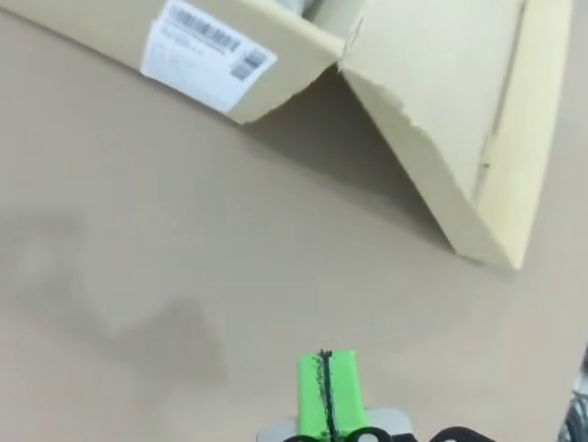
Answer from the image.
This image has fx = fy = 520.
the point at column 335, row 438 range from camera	11.5 centimetres
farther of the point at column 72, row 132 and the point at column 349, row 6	the point at column 72, row 132
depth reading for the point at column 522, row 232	33.7 centimetres
